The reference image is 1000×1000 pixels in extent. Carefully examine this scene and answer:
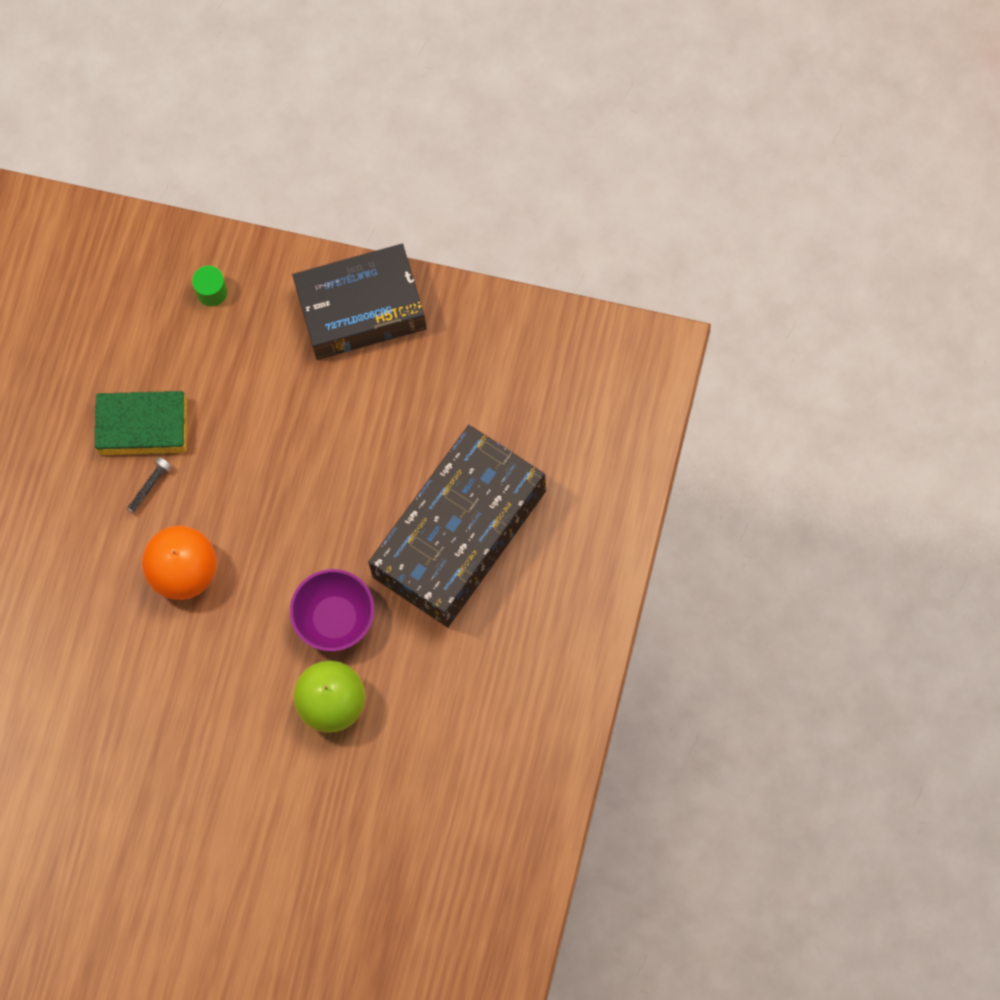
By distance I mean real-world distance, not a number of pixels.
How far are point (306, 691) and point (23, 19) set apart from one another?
1.626m

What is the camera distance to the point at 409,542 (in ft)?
9.907

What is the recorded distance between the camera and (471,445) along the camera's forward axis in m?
3.047

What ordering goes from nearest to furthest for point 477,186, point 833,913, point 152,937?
point 152,937
point 833,913
point 477,186

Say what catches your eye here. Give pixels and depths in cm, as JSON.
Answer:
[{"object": "bolt", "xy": [150, 483], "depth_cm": 309.9}, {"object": "bowl", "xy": [332, 610], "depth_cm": 306.0}]

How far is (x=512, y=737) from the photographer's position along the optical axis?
3018 millimetres

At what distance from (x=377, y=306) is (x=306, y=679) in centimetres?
40.1

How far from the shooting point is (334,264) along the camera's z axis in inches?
123.21

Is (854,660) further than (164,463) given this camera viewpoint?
Yes

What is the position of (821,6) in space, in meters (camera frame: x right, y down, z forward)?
(0.446, -0.685, 4.228)

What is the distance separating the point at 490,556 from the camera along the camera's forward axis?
9.954 ft

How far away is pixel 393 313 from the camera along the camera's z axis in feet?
10.206

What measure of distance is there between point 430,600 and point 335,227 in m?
1.259

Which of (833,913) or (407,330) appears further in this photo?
(833,913)

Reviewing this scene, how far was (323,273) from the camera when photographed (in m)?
3.127

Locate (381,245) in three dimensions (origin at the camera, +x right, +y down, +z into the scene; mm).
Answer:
(-161, -347, 4148)

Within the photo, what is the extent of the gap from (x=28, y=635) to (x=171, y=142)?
130.0cm

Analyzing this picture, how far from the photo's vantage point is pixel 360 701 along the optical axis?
298.8 centimetres
